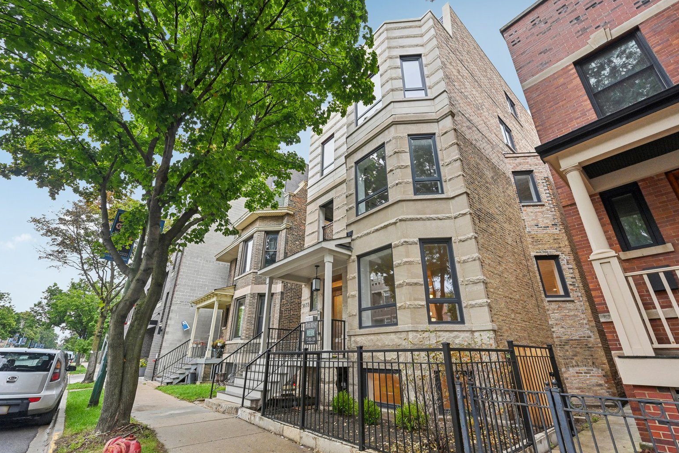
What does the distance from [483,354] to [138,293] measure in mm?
7553

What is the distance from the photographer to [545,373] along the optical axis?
19.5ft

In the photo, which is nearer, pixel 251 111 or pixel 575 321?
pixel 251 111

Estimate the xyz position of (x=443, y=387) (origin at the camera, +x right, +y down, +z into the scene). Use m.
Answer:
(2.09, 3.23, 6.20)

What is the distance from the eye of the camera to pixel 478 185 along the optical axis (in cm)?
901

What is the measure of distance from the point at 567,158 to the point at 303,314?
9398 millimetres

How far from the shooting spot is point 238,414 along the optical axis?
743cm

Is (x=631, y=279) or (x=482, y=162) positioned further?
(x=482, y=162)

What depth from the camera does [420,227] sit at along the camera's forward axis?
27.1 feet

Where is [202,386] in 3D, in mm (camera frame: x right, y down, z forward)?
(-5675, 6594, 12570)

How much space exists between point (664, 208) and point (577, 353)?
212 inches

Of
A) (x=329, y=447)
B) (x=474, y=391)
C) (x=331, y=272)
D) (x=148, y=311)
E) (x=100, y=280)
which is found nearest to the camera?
(x=474, y=391)

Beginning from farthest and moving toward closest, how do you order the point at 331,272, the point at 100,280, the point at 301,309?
1. the point at 100,280
2. the point at 301,309
3. the point at 331,272

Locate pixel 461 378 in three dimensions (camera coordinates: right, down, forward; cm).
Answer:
(208, 260, 528)

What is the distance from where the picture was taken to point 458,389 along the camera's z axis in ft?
12.8

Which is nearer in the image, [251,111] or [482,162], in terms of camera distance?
[251,111]

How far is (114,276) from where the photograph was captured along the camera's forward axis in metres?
16.3

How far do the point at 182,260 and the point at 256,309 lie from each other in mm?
8056

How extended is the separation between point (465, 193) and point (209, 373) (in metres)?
14.1

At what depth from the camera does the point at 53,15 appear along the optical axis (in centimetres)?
490

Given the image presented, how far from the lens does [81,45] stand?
5.39 m

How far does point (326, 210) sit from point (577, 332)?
9257 millimetres

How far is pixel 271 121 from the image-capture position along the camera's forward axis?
27.8 ft
